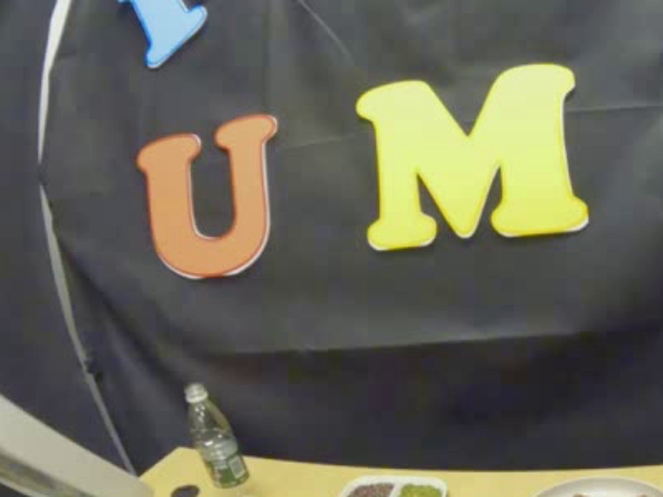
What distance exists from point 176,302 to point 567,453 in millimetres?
788

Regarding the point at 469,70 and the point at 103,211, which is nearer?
the point at 469,70

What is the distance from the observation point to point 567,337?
75.1 cm

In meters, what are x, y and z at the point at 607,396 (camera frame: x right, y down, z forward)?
(0.423, 0.268, 0.726)

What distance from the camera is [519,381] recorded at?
787 mm

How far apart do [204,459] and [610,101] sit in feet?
2.827

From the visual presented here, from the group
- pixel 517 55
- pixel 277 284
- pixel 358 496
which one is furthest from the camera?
pixel 277 284

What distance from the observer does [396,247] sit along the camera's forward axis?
0.875 m

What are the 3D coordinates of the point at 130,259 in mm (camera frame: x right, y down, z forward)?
(-427, 12, 1053)

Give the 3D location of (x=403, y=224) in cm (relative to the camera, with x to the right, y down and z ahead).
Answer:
(11.7, -4.4, 87.0)

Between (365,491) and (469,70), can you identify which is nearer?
(365,491)

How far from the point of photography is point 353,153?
903mm

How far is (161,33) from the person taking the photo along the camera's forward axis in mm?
1021

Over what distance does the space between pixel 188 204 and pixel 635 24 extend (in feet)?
2.823

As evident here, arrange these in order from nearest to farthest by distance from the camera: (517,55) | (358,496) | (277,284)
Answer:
1. (358,496)
2. (517,55)
3. (277,284)

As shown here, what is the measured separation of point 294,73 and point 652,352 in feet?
2.706

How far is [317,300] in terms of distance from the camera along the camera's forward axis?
36.51 inches

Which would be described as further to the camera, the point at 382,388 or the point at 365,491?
the point at 382,388

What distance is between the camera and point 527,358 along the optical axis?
0.779m

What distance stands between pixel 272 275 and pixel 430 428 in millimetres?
407

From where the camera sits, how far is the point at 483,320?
2.661 ft

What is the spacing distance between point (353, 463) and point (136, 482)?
1.872 ft

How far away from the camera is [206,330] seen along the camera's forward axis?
100.9cm
